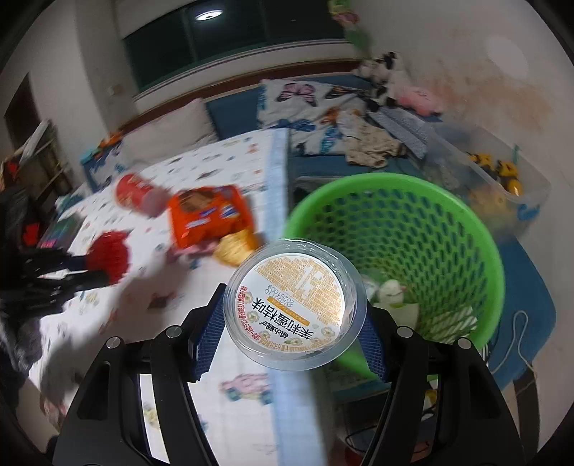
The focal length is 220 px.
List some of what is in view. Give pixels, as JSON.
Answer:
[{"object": "green mesh basket", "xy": [448, 222]}, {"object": "clear plastic cup", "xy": [294, 305]}]

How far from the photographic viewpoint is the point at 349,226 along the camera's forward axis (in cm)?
33.6

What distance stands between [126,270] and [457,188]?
76.6 centimetres

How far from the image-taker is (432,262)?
1.009ft

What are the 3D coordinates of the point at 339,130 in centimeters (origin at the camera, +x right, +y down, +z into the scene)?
(24.6, -48.6, 97.2)

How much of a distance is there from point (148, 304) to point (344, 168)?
0.87 meters

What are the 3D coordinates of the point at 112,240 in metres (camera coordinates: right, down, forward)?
(-0.189, 0.010, 0.181)

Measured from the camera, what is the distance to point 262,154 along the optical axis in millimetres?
438

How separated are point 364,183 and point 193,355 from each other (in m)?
0.29

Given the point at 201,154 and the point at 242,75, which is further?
the point at 242,75

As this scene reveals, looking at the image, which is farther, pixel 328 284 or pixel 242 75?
pixel 242 75

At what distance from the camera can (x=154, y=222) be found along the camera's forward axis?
34.3 centimetres

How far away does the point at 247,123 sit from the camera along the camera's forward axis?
1.15 metres

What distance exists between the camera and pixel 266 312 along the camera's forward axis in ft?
0.33

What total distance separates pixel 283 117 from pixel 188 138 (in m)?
0.53

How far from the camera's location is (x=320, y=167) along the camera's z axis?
940 mm

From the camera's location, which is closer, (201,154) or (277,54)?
(201,154)

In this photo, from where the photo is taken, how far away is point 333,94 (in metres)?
1.00
